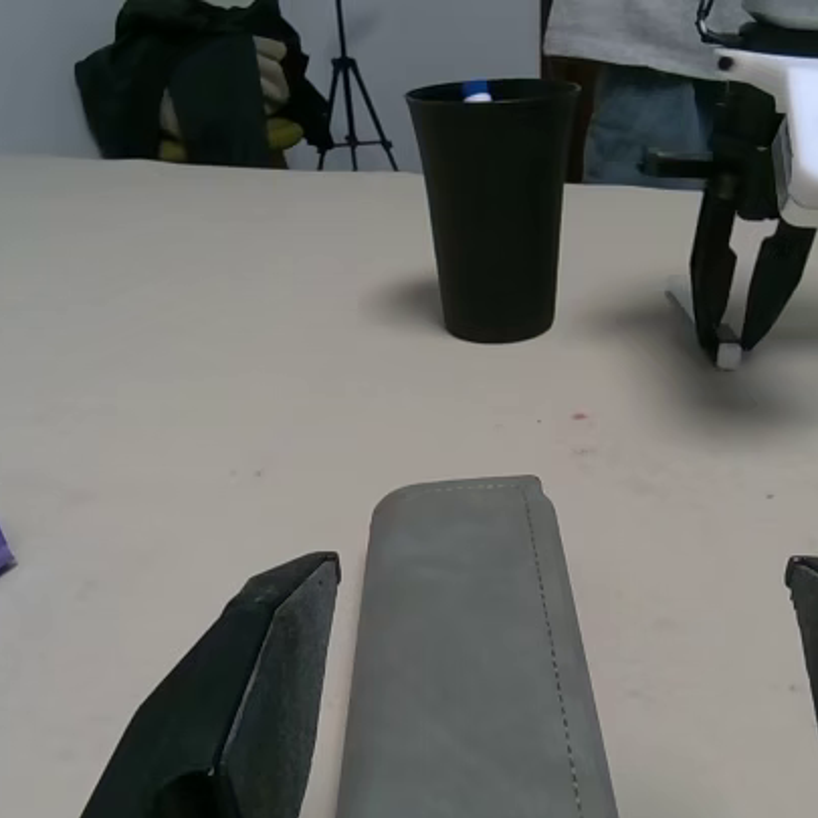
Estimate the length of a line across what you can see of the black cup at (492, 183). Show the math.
Actual size: about 13.3 cm
Edges: (492, 81), (492, 342)
Apparent size = 342 - 81 = 261 px
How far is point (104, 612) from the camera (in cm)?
24.5
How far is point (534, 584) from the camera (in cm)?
20.8
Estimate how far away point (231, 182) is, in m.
0.76
